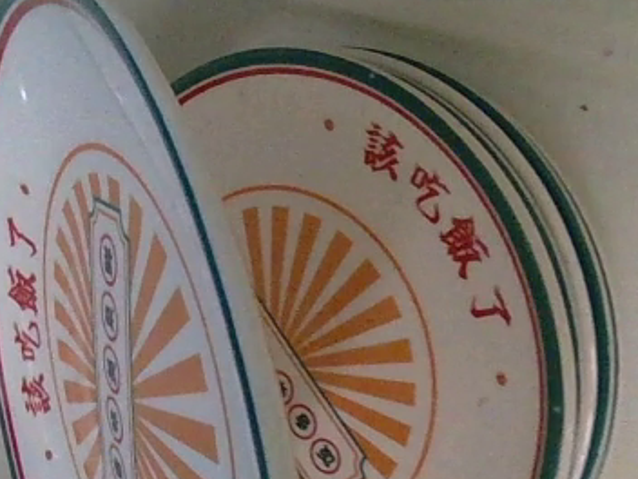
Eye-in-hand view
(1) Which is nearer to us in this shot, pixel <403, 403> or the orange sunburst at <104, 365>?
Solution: orange sunburst at <104, 365>
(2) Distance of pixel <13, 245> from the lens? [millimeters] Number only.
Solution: 187
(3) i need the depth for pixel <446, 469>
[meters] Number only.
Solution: 0.177
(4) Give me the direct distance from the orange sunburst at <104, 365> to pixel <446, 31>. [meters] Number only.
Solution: 0.139
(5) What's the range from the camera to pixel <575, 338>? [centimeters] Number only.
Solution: 16.1
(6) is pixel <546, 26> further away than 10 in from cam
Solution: no
